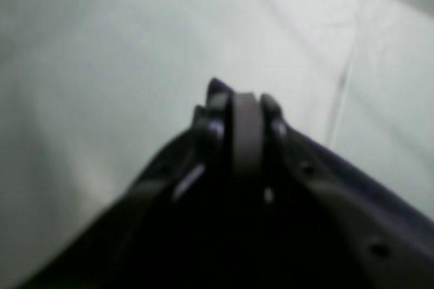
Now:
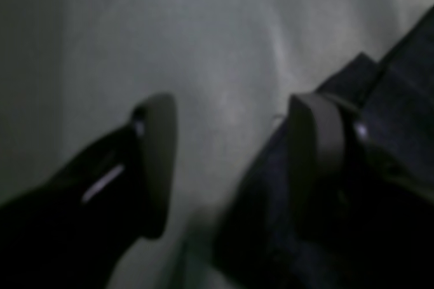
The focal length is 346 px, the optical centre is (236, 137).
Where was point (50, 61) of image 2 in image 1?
out of view
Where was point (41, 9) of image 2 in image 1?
out of view
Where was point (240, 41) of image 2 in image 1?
out of view
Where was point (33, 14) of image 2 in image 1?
out of view
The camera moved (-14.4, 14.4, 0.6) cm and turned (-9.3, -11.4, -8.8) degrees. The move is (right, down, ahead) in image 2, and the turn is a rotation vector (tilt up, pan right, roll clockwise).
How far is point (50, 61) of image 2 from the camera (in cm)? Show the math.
Same point in image 1: out of view, so can't triangulate
Estimated depth ≈ 17.3 cm
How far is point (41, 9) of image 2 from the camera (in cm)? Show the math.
Same point in image 1: out of view, so can't triangulate
Estimated depth ≈ 18.2 cm
